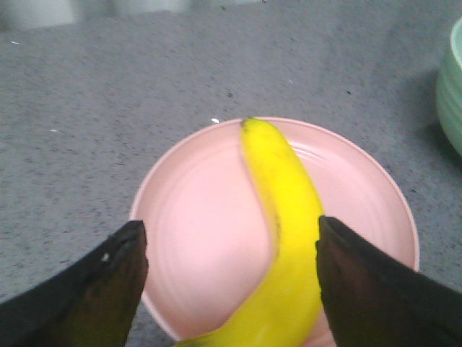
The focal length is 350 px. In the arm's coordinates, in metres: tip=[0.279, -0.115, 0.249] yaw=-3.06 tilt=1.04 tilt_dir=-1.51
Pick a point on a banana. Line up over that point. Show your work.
Banana: at (278, 316)
Where the gripper would land: (215, 335)
Error right in the picture ≈ 0.033 m
Error up in the picture ≈ 0.008 m
Picture right, in the arm's axes = (cos(yaw), sin(yaw)) = (cos(-3.06), sin(-3.06)) = (-0.997, -0.082)
Picture up, in the arm's axes = (-sin(yaw), cos(yaw)) = (0.082, -0.997)
Move = error right × picture right + error up × picture up = 0.033 × (-0.997, -0.082) + 0.008 × (0.082, -0.997) = (-0.032, -0.011) m
Target = tip + move = (0.279, -0.115) + (-0.032, -0.011) = (0.247, -0.126) m
Distance to move = √((-0.032)² + (-0.011)²) = 0.034 m
Lined up before moving (within 0.02 m)? 0.034 ≥ 0.02, so no
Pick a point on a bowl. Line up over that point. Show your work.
Bowl: at (196, 202)
Where the gripper would land: (215, 335)
Error right in the picture ≈ -0.018 m
Error up in the picture ≈ 0.105 m
Picture right, in the arm's axes = (cos(yaw), sin(yaw)) = (cos(-3.06), sin(-3.06)) = (-0.997, -0.082)
Picture up, in the arm's axes = (-sin(yaw), cos(yaw)) = (0.082, -0.997)
Move = error right × picture right + error up × picture up = -0.018 × (-0.997, -0.082) + 0.105 × (0.082, -0.997) = (0.027, -0.103) m
Target = tip + move = (0.279, -0.115) + (0.027, -0.103) = (0.306, -0.218) m
Distance to move = √(0.027² + (-0.103)²) = 0.106 m
Lined up before moving (within 0.02 m)? 0.106 ≥ 0.02, so no
